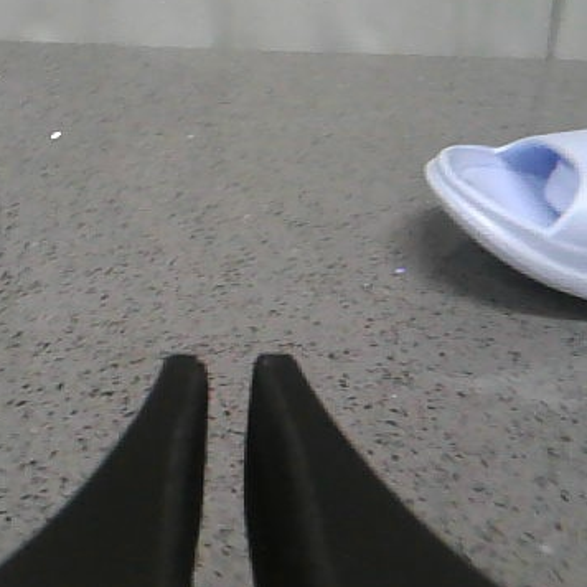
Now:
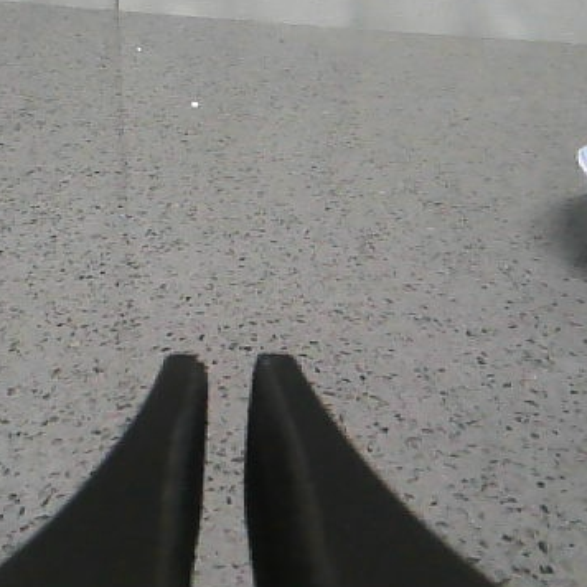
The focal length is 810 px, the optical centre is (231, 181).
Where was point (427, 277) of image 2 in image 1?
[291, 301]
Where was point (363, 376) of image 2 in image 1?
[228, 412]
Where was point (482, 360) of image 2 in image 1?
[344, 382]
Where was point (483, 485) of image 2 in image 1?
hidden
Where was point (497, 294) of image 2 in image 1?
[358, 313]
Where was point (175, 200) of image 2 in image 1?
[34, 239]
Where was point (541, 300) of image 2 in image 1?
[400, 316]
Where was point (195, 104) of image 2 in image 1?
[56, 135]
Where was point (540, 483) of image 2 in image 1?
hidden
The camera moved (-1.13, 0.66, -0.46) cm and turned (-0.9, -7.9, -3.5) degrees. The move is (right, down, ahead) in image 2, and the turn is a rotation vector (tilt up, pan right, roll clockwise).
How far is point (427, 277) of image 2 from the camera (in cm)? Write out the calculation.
Match in image 1: (291, 301)
Lens distortion: small
With the camera's turn undone = (291, 301) rotated by (0.9, 7.9, 3.5) degrees = (398, 297)
Shift in x = 398 - 427 = -29 px
Pixels from centre = 398 - 231 = 167 px
Depth = (focal length * move right - pixels from centre * move ahead) / shift = (810 * (-1.13) - 167 * (-0.46)) / (-29) = (-915.3 - (-76.82)) / (-29) = -838.48 / (-29) = 28.9 cm
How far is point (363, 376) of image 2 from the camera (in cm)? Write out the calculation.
Match in image 1: (228, 412)
Lens distortion: small
With the camera's turn undone = (228, 412) rotated by (0.9, 7.9, 3.5) degrees = (326, 403)
Shift in x = 326 - 363 = -37 px
Pixels from centre = 326 - 231 = 95 px
Depth = (focal length * move right - pixels from centre * move ahead) / shift = (810 * (-1.13) - 95 * (-0.46)) / (-37) = (-915.3 - (-43.7)) / (-37) = -871.6 / (-37) = 23.6 cm
